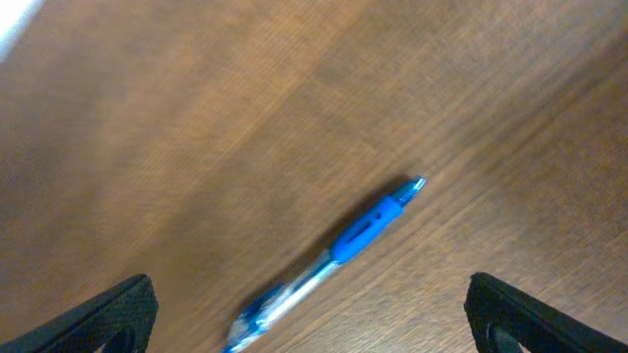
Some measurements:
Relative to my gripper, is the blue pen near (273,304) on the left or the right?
From what I can see, left.
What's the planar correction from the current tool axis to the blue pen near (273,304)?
Go 0.8 in to the left and 2.5 in down.
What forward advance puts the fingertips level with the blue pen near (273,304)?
Close to 2.0 in.
